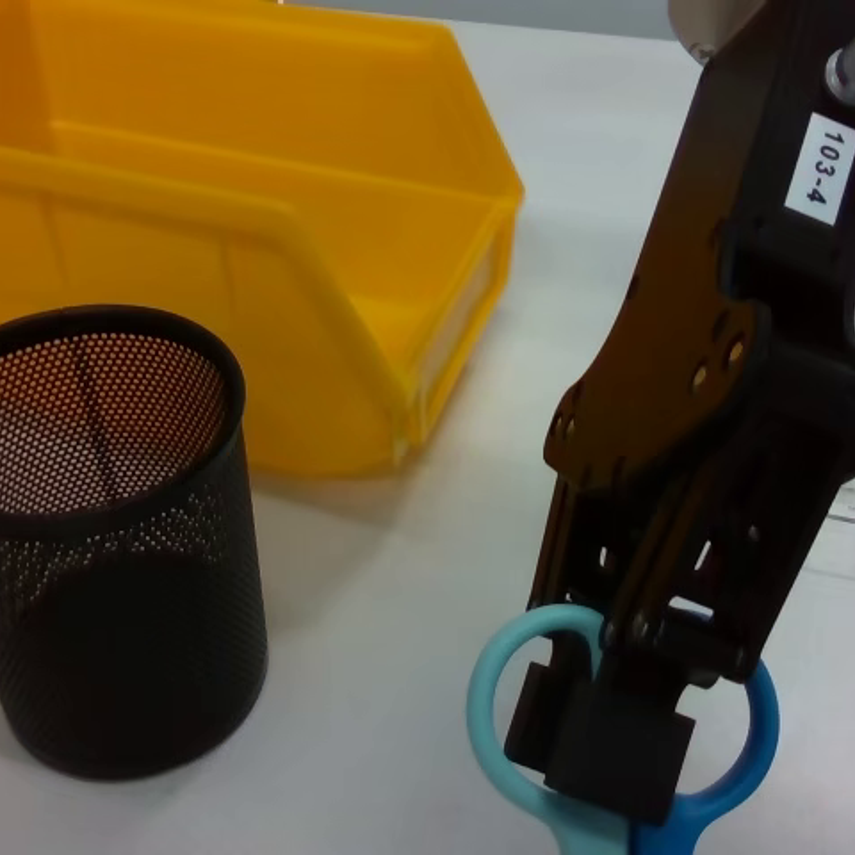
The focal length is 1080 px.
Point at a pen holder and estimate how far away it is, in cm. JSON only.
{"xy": [88, 570], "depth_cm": 24.9}
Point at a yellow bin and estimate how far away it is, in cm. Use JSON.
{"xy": [195, 196], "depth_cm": 31.1}
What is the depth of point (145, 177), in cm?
31.7
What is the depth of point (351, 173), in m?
0.438
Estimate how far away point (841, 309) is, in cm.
18.5
